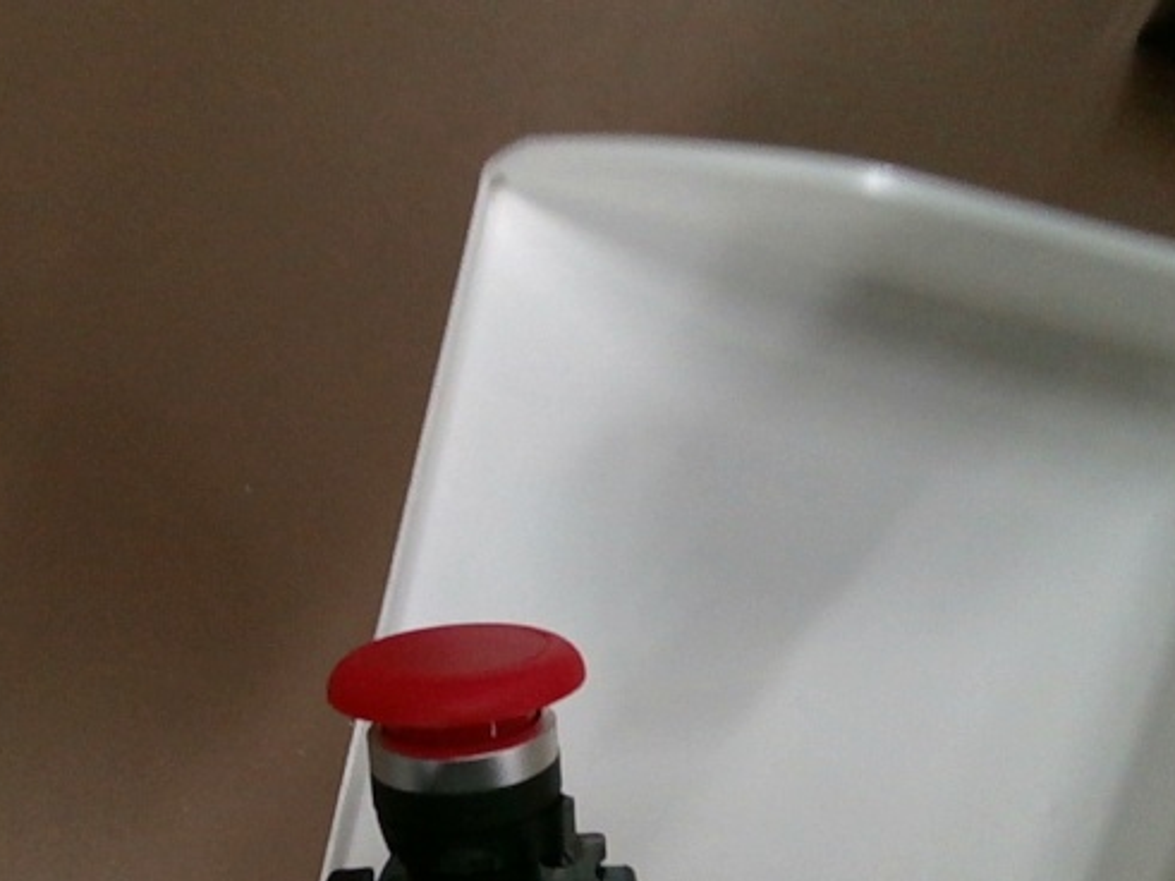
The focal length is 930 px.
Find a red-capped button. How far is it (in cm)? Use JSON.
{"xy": [465, 688], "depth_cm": 13.2}
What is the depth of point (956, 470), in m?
0.285
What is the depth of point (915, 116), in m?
0.362
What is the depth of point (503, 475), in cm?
26.7
